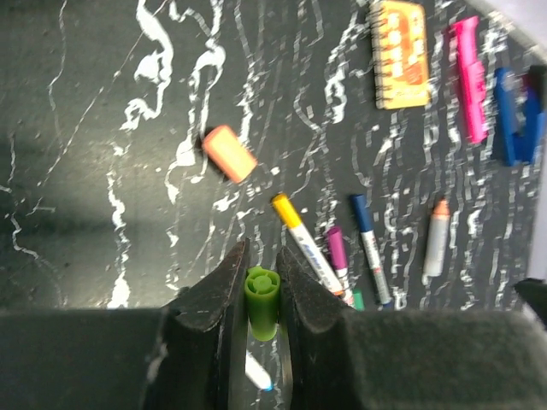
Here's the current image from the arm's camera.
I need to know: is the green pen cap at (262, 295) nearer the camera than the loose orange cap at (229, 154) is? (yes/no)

yes

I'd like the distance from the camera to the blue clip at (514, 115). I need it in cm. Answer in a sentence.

The depth is 50.9 centimeters.

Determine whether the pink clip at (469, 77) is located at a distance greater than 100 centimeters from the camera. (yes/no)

no

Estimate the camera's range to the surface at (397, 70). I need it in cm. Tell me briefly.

Estimated at 34.5 centimeters.

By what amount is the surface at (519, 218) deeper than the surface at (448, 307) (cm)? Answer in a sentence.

That's about 10.8 centimeters.

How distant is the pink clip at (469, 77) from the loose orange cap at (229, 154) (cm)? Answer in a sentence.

That's roughly 36.6 centimeters.

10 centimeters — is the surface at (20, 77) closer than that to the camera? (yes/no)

no

